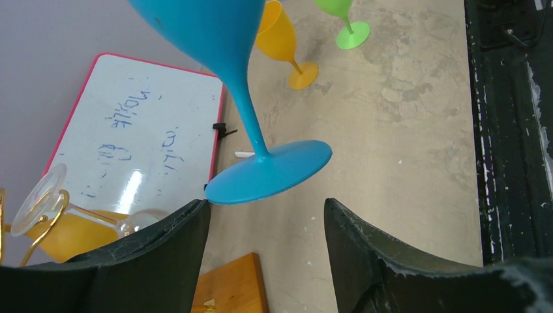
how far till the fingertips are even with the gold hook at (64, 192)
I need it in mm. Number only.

61

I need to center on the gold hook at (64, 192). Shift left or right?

left

